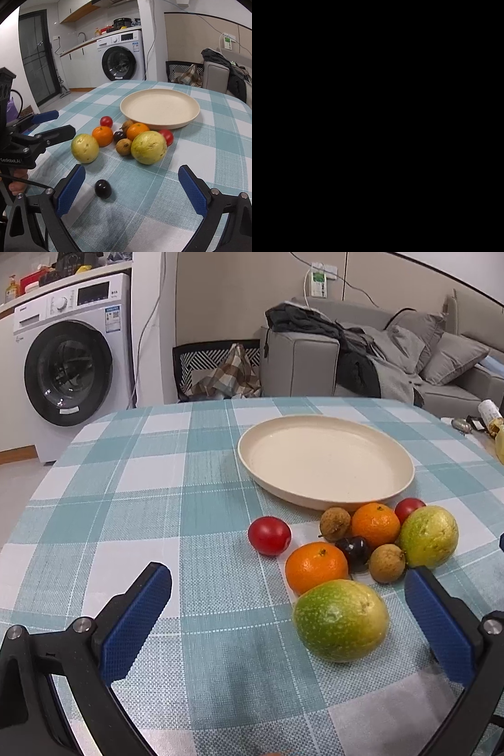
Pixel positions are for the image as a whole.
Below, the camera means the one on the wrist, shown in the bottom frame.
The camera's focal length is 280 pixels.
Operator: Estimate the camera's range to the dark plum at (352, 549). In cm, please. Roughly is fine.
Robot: 19 centimeters.
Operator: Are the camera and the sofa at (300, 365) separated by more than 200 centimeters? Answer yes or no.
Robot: No.
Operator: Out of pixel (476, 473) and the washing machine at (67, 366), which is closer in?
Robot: Pixel (476, 473).
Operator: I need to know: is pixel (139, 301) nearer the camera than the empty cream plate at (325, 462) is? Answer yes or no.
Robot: No.
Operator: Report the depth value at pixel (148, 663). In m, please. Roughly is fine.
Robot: 0.14 meters.
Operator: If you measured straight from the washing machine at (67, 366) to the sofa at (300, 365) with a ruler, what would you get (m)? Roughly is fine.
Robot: 1.16 meters.
